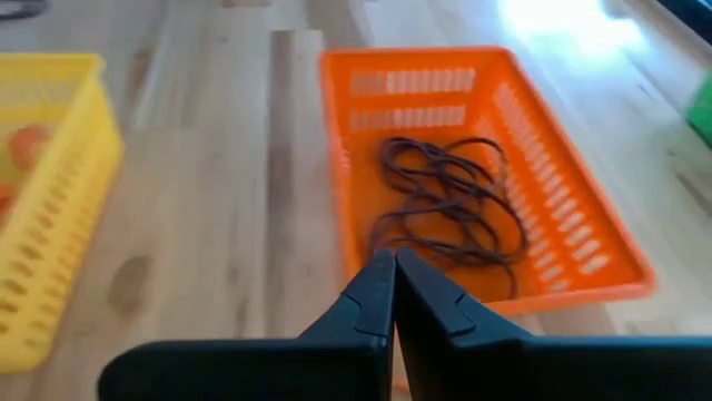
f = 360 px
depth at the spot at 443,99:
0.23 meters.
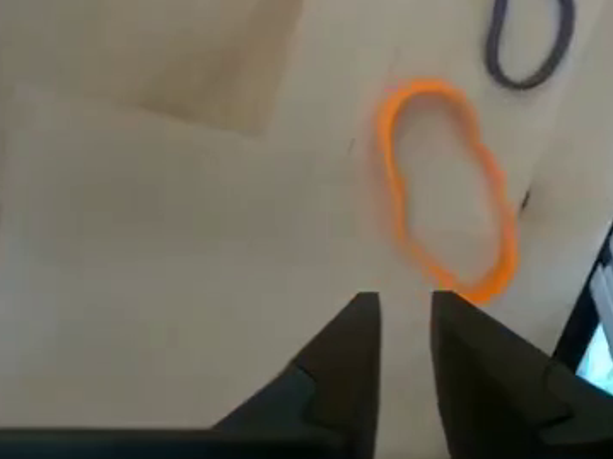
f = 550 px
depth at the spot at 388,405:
0.17 meters.
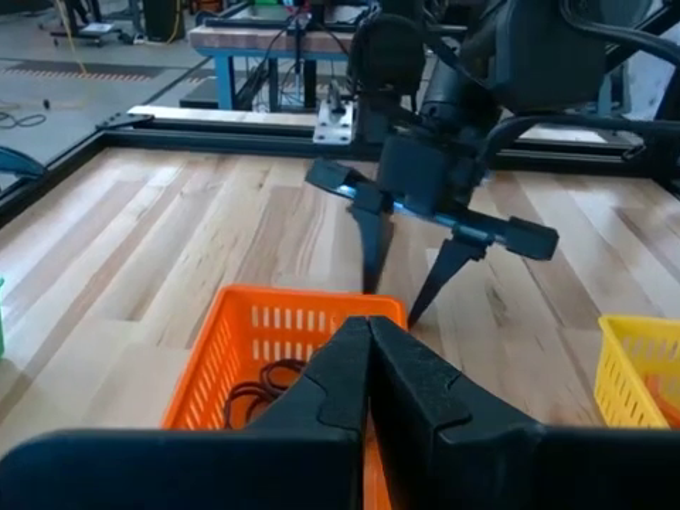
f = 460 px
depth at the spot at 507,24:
0.23 meters.
